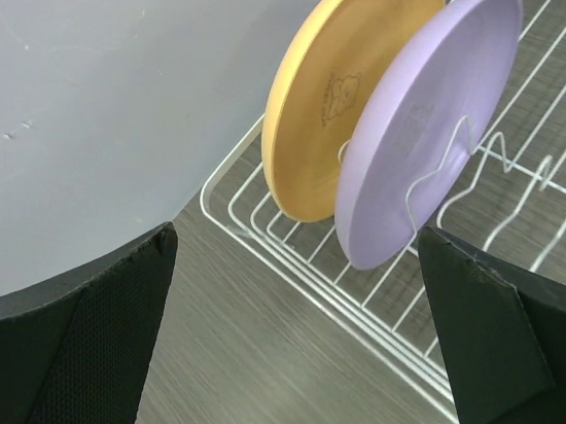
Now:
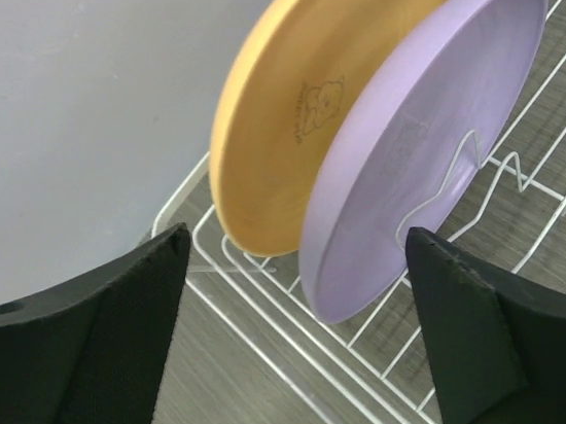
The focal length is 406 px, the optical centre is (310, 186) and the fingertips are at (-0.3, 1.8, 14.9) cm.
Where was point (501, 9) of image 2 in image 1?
[488, 14]
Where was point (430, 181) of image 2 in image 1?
[431, 161]
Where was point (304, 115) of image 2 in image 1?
[329, 102]
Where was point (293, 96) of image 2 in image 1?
[323, 85]
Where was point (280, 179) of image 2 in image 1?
[310, 153]
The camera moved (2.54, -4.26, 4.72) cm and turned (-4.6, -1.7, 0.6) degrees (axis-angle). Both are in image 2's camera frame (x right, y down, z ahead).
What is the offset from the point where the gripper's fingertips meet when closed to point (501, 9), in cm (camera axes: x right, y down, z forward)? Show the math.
Same point in image 1: (488, 14)
Lens distortion: small
Corrected for the turn = (488, 14) rotated by (4.6, 1.7, -0.6) degrees = (508, -31)
Disparity in y = -31 - 9 = -40 px
Pixels from centre = -31 - 186 = -217 px
Depth = (focal length * move down - pixels from centre * move ahead) / disparity = (406 * (-4.26) - (-217) * 4.72) / (-40) = (-1729.56 - (-1024.24)) / (-40) = -705.32 / (-40) = 17.6 cm
Right of the camera ~ 8.4 cm
Down from the camera ~ -7.8 cm
From the fingertips = (right, down, depth) - fingertips = (8.4, -7.8, 17.6) - (-0.3, 1.8, 14.9) = (8.7, -9.6, 2.7) cm
Is that point where the fingertips would close? no
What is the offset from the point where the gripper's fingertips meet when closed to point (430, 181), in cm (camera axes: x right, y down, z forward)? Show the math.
Same point in image 1: (431, 161)
Lens distortion: small
Corrected for the turn = (431, 161) rotated by (4.6, 1.7, -0.6) degrees = (445, 126)
Disparity in y = 126 - 181 = -55 px
Pixels from centre = 126 - 186 = -60 px
Depth = (focal length * move down - pixels from centre * move ahead) / disparity = (406 * (-4.26) - (-60) * 4.72) / (-55) = (-1729.56 - (-283.2)) / (-55) = -1446.36 / (-55) = 26.3 cm
Right of the camera = (x - centre x) * depth / focal length = (430 - 310) * 26.3 / 406 = 7.8 cm
Down from the camera = (y - centre y) * depth / focal length = (181 - 186) * 26.3 / 406 = -0.3 cm
From the fingertips = (right, down, depth) - fingertips = (7.8, -0.3, 26.3) - (-0.3, 1.8, 14.9) = (8.1, -2.1, 11.4) cm
Is that point where the fingertips would close? no
